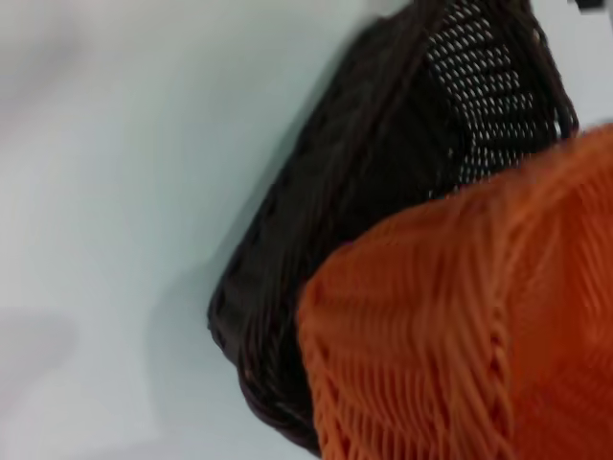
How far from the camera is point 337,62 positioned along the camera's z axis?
383 mm

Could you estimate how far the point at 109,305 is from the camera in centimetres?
30.4

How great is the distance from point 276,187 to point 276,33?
0.09 metres

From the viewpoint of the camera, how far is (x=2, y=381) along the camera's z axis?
0.28m

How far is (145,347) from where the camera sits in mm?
321

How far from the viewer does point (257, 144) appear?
0.35 meters

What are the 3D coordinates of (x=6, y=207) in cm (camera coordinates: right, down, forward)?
(-14.0, -1.1, 26.7)

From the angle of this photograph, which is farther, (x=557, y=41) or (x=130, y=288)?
(x=557, y=41)

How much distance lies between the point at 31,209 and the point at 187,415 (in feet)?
0.49

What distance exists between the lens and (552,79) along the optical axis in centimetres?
39.0

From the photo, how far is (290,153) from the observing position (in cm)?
36.5

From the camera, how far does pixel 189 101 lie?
0.32 metres

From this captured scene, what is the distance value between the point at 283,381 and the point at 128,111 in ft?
0.51

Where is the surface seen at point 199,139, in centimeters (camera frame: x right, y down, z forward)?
(-6.3, -5.1, 32.4)

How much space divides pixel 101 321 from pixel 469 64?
290 millimetres

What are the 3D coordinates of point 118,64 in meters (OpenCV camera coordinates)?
(-0.097, -0.083, 0.291)

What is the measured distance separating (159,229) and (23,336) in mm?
83

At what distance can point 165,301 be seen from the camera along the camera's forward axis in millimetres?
324

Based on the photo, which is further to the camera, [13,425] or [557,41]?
[557,41]

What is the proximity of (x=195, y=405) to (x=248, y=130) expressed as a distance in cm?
16.7

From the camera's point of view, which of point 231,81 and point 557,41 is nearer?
point 231,81
